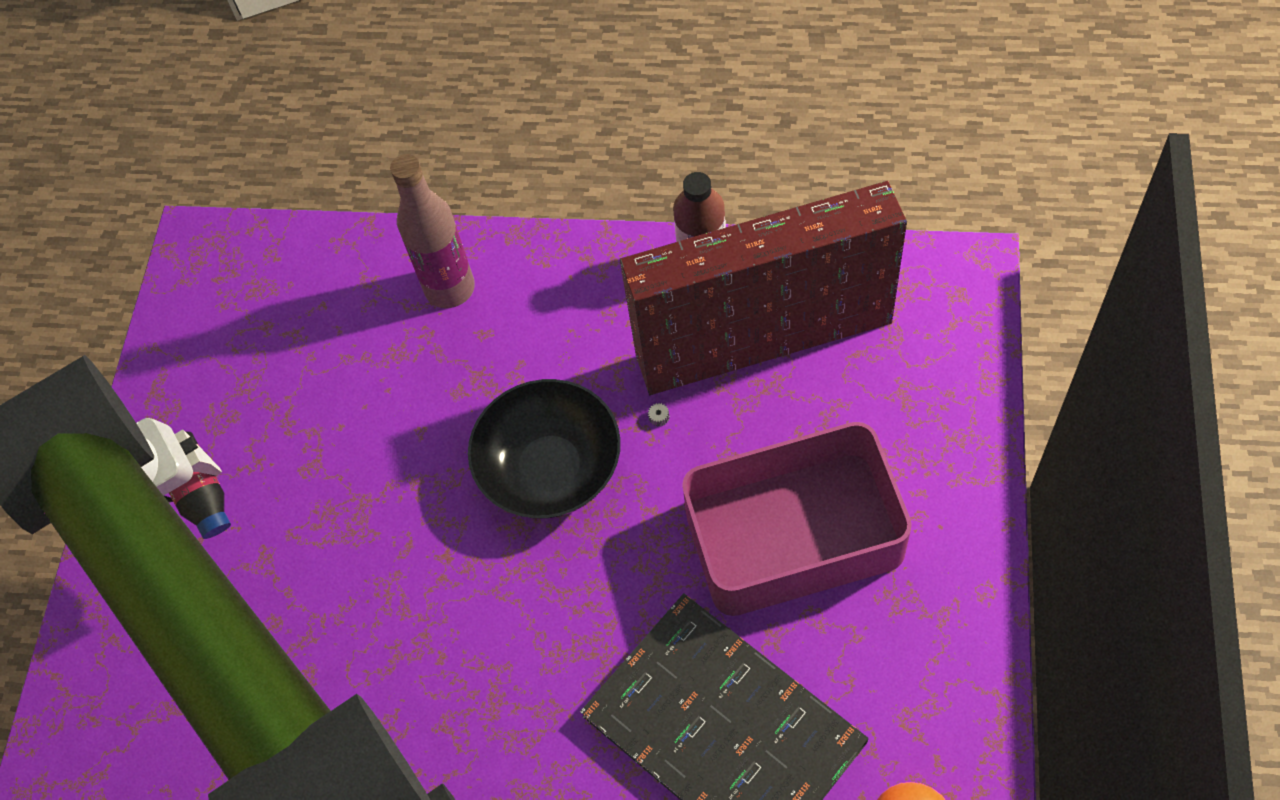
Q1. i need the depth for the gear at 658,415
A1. About 5 feet.

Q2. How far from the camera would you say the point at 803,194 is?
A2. The point at 803,194 sits about 8 feet away.

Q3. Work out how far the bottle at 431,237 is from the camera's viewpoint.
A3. Somewhere near 5 feet.

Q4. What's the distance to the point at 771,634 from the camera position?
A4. I'd estimate 5 feet.

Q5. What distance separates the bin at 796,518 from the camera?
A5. Estimated at 5 feet.

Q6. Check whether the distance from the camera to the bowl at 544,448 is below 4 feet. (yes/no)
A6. No.

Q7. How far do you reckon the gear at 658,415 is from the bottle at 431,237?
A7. About 1 foot apart.

